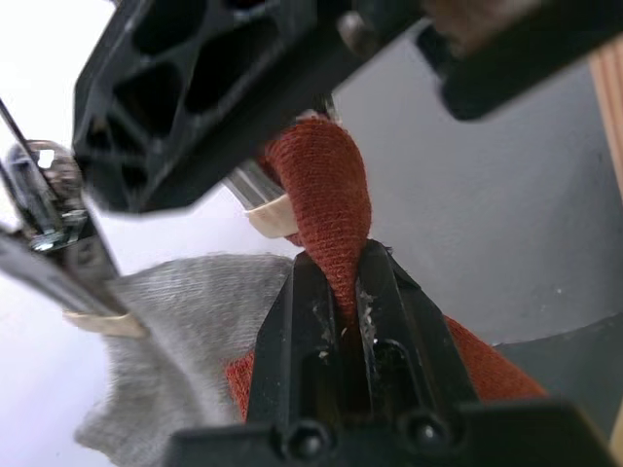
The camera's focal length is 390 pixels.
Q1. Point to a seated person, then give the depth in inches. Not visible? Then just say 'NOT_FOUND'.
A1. NOT_FOUND

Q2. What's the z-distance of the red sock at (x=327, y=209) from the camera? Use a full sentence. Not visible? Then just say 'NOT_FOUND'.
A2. The distance between the lens and the red sock at (x=327, y=209) is 3.2 in.

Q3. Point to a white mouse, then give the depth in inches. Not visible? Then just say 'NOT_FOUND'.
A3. NOT_FOUND

